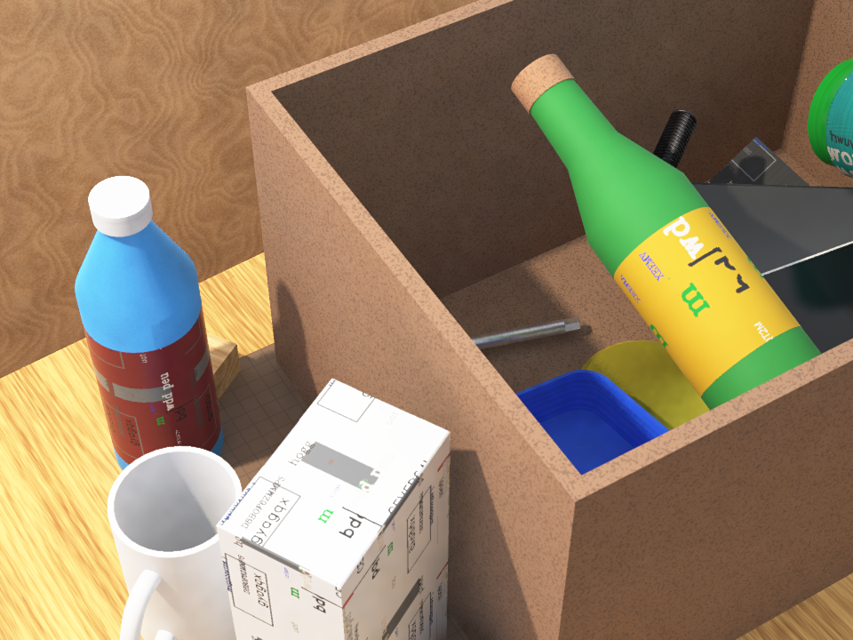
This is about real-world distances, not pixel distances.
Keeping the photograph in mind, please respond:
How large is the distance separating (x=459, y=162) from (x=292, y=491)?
30.3cm

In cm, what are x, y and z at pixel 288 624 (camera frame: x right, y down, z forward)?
(-6.2, 13.6, 70.2)

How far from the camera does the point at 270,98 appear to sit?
0.802 m

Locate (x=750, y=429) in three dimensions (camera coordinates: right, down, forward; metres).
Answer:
(0.140, 0.047, 0.679)

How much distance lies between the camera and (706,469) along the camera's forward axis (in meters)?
0.683

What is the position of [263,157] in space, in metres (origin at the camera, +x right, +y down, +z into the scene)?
(-0.086, -0.086, 0.829)

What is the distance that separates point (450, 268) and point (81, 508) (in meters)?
0.269

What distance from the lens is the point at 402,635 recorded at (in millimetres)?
762

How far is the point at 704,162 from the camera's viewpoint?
1.059 meters

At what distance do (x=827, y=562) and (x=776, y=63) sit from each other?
0.351 metres

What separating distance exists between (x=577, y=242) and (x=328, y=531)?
419mm

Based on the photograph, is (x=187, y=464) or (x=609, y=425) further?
(x=609, y=425)

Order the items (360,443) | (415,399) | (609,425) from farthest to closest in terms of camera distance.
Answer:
(609,425) > (415,399) > (360,443)

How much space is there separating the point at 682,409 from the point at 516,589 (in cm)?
20.3

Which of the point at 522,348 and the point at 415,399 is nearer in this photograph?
the point at 415,399

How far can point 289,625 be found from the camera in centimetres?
70.2

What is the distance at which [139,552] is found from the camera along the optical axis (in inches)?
29.94

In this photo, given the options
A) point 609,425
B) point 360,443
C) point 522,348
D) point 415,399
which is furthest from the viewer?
point 522,348

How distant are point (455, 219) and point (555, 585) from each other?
1.048 ft

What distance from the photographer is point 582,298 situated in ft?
3.293

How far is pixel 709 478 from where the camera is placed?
691 millimetres

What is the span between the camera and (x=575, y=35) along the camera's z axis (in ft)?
2.959
